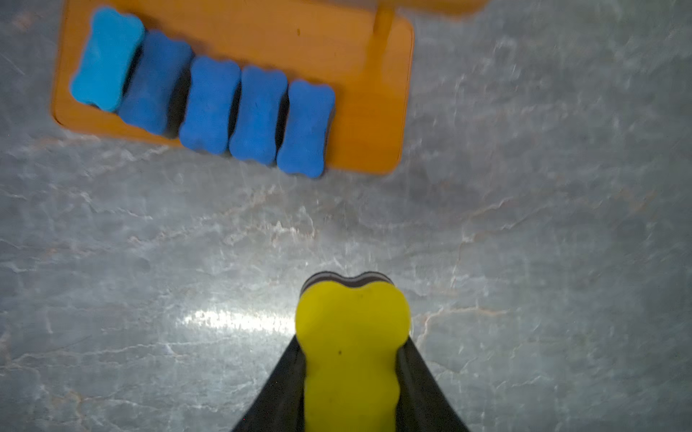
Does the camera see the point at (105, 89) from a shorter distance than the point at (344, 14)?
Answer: yes
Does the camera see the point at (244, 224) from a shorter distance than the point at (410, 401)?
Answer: no
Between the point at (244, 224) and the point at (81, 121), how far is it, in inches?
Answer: around 6in
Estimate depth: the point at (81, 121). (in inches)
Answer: around 8in
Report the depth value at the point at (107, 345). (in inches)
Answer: around 8in
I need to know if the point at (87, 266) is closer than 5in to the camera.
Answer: no
